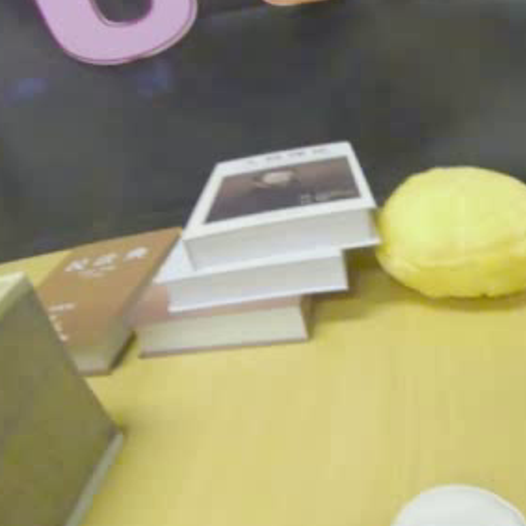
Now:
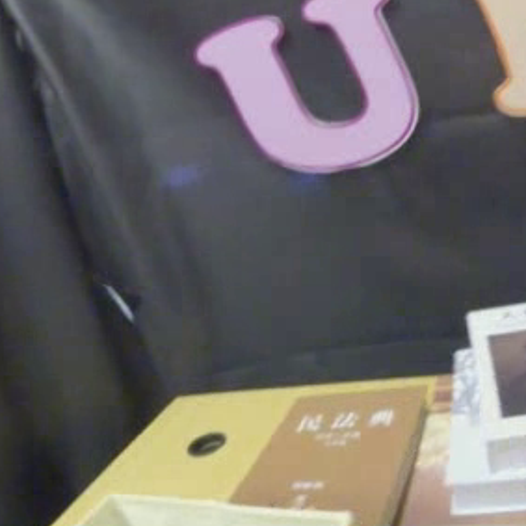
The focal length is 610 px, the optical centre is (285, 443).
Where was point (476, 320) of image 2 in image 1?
[221, 168]
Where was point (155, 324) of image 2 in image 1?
out of view
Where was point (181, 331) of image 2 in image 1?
out of view
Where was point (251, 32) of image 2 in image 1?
out of view
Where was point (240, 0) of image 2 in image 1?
out of view
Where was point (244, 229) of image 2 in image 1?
[39, 117]
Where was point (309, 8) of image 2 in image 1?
out of view
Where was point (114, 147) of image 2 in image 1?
out of view
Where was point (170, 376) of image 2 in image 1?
out of view
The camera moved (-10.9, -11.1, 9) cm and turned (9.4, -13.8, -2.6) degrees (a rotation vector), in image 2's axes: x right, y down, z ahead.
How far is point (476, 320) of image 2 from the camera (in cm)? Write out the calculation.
Match in image 1: (221, 168)
Lens distortion: too large to triangulate
Estimated depth ≈ 66.2 cm
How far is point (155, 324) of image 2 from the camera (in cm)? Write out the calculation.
Match in image 1: out of view, so can't triangulate
Estimated depth ≈ 109.2 cm
